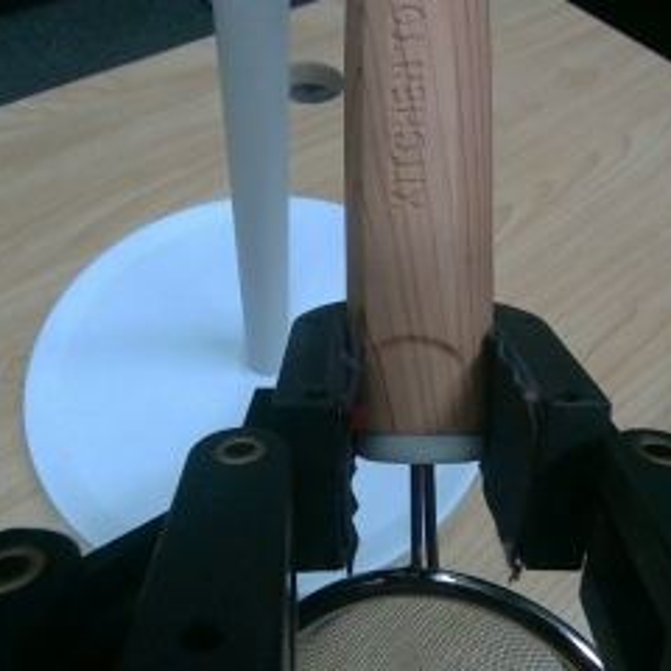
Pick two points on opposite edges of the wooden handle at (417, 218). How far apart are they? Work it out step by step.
Actual span ≈ 2.3 cm
Edges: (348, 218), (490, 218)
Span in the image = 490 - 348 = 142 px
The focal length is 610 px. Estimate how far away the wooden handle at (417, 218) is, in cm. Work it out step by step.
Depth = focal length * actual span / span in the image = 610 * 2.3 / 142 = 9.9 cm
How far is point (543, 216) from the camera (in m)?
0.359
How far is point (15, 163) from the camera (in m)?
0.348
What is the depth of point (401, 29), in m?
0.095
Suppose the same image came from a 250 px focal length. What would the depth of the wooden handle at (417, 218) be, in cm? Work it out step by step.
Depth = focal length * actual span / span in the image = 250 * 2.3 / 142 = 4.0 cm
